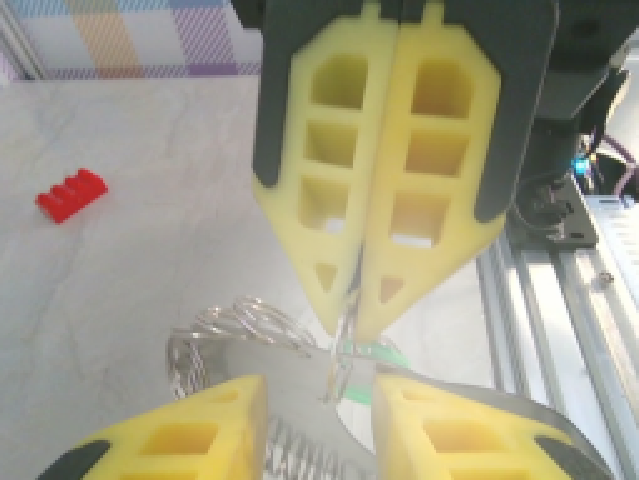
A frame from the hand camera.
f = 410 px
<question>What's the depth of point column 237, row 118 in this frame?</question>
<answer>about 54.0 cm</answer>
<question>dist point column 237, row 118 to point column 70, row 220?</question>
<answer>about 23.6 cm</answer>
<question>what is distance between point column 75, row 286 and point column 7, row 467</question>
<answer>about 14.8 cm</answer>
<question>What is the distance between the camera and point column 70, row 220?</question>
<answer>about 42.6 cm</answer>
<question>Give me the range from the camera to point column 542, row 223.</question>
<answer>about 35.2 cm</answer>
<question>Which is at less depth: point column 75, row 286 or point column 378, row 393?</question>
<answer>point column 378, row 393</answer>
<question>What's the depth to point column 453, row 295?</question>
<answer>about 32.8 cm</answer>
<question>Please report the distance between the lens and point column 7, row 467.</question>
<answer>about 26.3 cm</answer>
